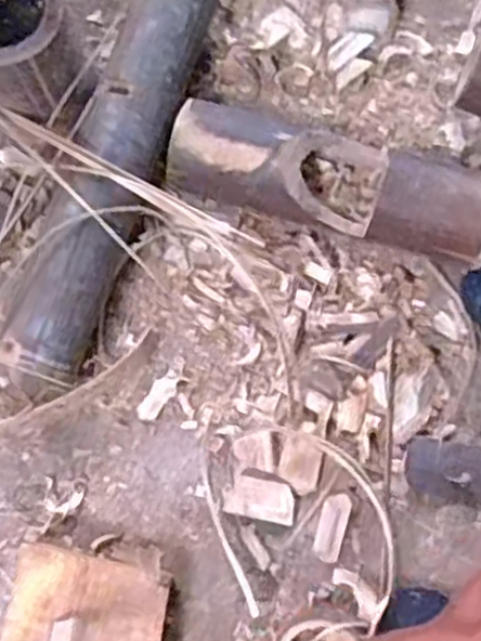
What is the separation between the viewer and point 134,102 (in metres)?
0.639

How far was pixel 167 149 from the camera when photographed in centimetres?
65.7

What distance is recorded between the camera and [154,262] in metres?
0.676

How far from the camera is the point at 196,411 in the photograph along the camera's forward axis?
648 millimetres

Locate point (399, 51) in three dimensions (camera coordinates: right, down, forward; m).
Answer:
(0.145, -0.245, 0.709)

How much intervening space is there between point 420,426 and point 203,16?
387mm

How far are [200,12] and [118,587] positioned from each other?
0.465 m

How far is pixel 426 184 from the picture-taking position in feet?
2.052

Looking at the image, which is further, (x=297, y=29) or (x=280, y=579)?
(x=297, y=29)

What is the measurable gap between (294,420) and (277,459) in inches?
1.35

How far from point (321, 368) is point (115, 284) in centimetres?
18.9

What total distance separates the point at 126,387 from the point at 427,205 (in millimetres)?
288

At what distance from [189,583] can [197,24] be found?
1.501 ft

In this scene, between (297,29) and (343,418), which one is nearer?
(343,418)

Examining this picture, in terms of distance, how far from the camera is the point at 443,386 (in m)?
0.648

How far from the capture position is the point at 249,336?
25.94 inches

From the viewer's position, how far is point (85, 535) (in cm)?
64.1

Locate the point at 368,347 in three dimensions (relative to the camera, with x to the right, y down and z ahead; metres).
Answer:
(0.108, 0.022, 0.652)

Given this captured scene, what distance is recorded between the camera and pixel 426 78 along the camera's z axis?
0.706 metres

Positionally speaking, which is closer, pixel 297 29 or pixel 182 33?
pixel 182 33

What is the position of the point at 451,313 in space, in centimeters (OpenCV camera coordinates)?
(17.8, -0.6, 65.4)
